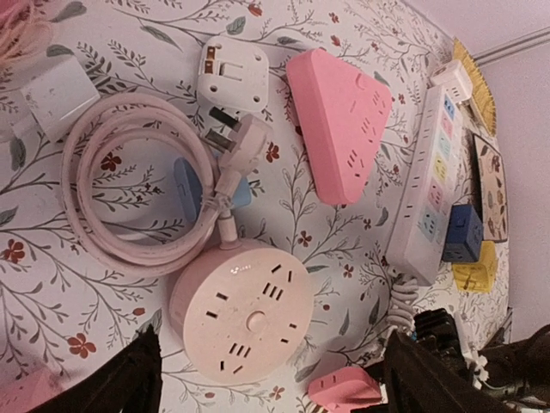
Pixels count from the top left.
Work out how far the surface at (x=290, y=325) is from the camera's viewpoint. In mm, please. 196 millimeters
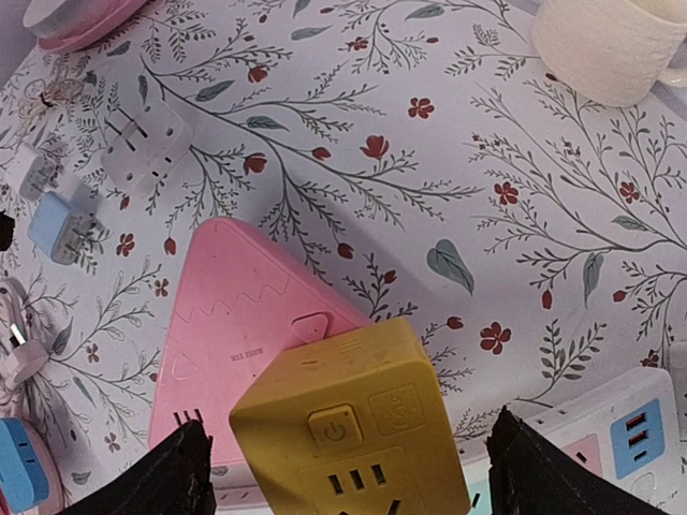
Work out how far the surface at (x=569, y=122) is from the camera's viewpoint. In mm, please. 197 millimeters
